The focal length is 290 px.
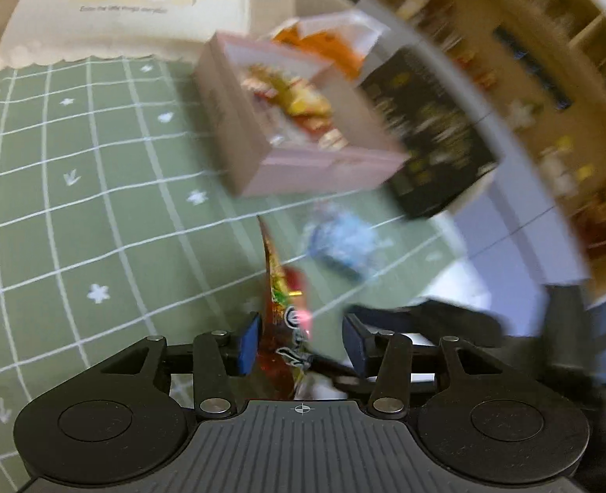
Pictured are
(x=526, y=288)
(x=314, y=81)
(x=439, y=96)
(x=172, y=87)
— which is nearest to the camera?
(x=172, y=87)

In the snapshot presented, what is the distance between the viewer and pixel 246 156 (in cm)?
23.3

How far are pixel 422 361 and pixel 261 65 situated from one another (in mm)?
347

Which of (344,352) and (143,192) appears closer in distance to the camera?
(143,192)

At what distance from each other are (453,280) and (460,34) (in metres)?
1.330

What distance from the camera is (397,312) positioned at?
226 mm

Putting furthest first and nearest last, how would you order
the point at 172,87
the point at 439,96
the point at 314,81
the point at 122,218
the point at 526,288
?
1. the point at 526,288
2. the point at 314,81
3. the point at 439,96
4. the point at 172,87
5. the point at 122,218

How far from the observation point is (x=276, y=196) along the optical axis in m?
0.277

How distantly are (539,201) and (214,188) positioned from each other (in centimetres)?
113.9

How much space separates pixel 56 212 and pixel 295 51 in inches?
13.48

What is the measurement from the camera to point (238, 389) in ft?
0.569

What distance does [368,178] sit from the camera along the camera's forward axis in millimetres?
337

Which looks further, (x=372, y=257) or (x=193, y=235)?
(x=372, y=257)

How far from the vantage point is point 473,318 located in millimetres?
198

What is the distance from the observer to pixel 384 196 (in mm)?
388

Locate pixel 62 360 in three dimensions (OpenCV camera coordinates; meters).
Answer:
(-0.143, 0.067, 0.121)

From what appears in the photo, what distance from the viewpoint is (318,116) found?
32.5cm

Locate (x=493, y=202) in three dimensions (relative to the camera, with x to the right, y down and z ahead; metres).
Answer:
(0.749, -0.174, 0.968)

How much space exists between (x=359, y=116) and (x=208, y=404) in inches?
15.36

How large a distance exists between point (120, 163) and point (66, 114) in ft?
0.299

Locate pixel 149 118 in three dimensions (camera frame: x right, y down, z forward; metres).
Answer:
(-0.148, -0.124, 0.236)

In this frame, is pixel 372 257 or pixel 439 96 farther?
pixel 439 96

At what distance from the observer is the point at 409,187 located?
14.78 inches
